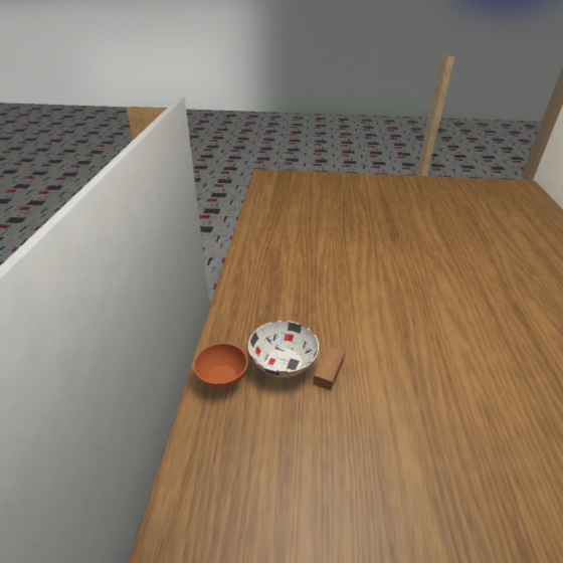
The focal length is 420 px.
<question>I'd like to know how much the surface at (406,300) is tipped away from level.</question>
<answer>0°</answer>
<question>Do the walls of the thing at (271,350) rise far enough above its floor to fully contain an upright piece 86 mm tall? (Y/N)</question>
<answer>N</answer>
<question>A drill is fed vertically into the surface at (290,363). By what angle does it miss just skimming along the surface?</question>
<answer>90°</answer>
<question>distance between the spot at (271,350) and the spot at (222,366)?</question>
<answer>104 mm</answer>
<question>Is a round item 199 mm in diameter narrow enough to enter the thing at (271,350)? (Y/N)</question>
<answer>N</answer>
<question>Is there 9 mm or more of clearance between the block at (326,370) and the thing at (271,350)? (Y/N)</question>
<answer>Y</answer>
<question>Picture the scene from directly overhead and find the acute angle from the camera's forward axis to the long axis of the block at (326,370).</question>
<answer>23°</answer>
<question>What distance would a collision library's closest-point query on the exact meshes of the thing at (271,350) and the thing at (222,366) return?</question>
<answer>6 mm</answer>
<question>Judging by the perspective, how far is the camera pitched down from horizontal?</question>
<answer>37°</answer>
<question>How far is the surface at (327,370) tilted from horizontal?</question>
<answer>0°</answer>
